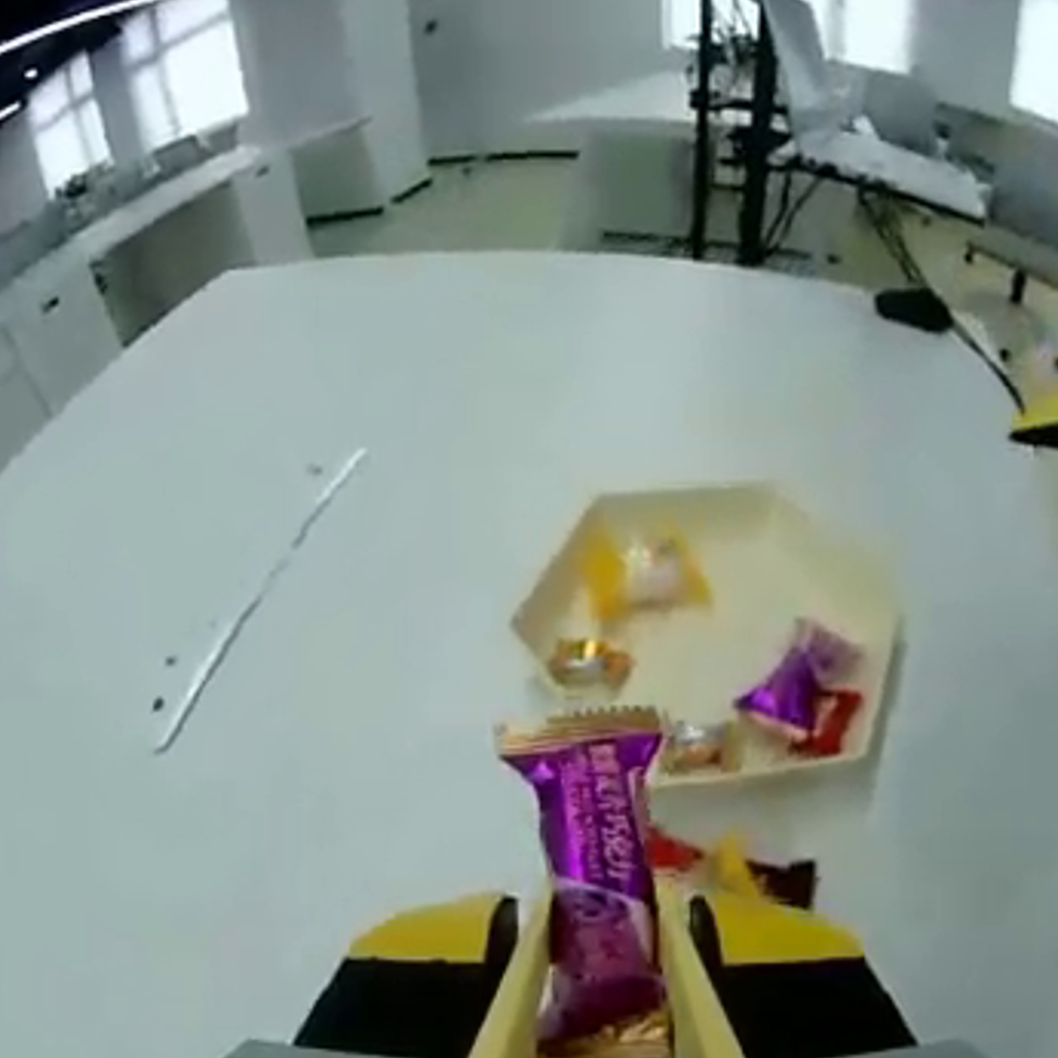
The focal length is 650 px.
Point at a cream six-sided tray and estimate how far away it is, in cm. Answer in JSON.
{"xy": [780, 568], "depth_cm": 40.0}
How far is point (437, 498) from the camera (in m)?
0.46
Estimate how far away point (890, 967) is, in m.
0.26
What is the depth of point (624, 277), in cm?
69.3
